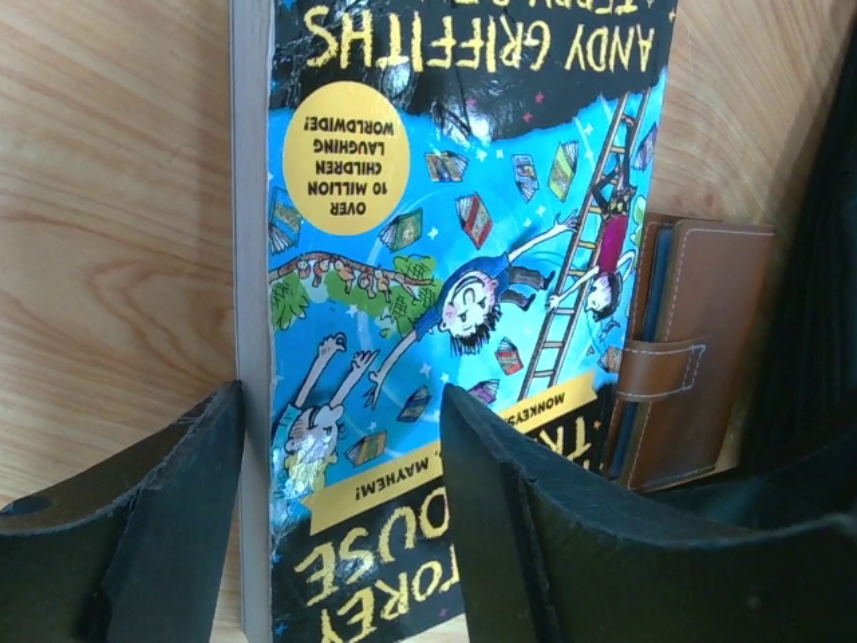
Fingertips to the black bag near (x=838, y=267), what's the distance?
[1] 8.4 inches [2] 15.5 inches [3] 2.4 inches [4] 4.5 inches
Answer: 1
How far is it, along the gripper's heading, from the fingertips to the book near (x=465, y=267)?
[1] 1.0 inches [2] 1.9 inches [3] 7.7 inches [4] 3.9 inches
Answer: 1
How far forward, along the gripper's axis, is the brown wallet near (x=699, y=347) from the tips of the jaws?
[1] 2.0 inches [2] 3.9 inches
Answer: 1
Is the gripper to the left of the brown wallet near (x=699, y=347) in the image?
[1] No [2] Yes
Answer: 2
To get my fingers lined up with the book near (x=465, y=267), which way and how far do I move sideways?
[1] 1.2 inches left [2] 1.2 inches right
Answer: 2
